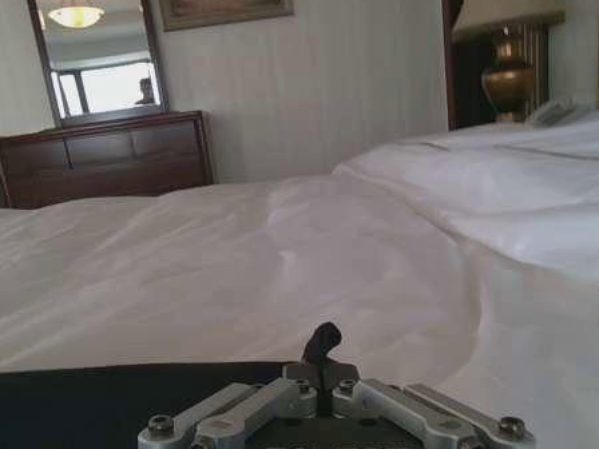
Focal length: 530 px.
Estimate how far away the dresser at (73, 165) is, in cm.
288.3
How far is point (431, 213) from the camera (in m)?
0.771
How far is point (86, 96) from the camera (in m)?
3.216
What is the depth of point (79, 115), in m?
3.228
